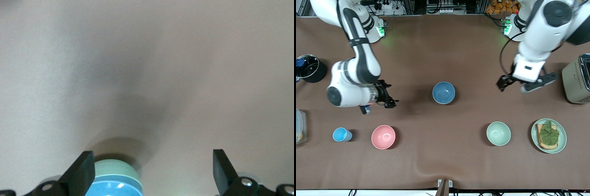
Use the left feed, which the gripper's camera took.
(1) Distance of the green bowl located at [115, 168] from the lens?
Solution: 36.7 centimetres
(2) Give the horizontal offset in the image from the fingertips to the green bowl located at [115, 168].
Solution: 8.3 centimetres left
